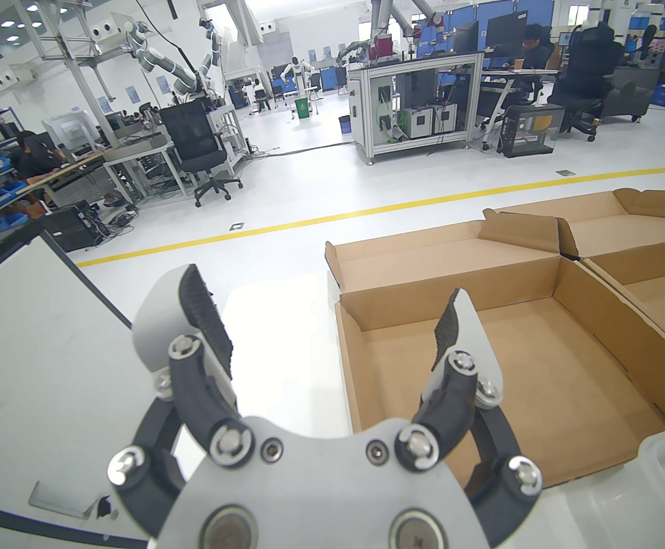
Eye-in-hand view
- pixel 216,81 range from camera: 159.3 inches.
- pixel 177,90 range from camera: 117.3 inches.
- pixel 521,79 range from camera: 98.1 inches.
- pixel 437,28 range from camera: 97.9 inches.
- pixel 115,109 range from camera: 147.0 inches.
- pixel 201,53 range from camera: 153.1 inches.
